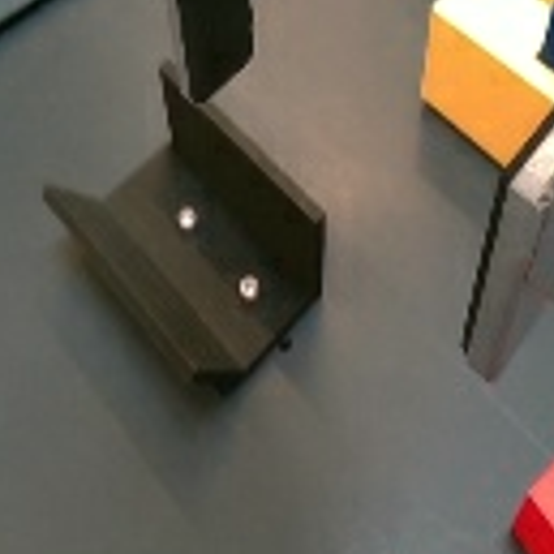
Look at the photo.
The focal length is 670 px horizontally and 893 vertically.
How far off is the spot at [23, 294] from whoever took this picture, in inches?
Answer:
About 14.4 inches.
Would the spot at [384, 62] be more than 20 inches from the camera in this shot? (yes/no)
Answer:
no
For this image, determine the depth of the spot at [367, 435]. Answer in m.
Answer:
0.320 meters from the camera.
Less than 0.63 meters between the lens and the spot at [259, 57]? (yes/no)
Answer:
yes
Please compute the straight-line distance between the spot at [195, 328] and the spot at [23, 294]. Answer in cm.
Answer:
Best guess: 10.3 centimeters.
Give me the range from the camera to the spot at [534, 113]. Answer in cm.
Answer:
The spot at [534, 113] sits about 35.6 centimeters away.
